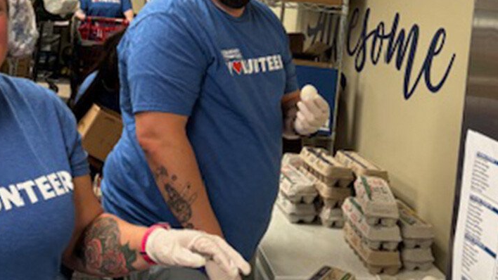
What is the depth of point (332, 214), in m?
2.756
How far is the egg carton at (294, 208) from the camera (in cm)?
276.6
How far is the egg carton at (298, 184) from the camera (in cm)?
276.4
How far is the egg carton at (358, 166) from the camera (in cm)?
293.8
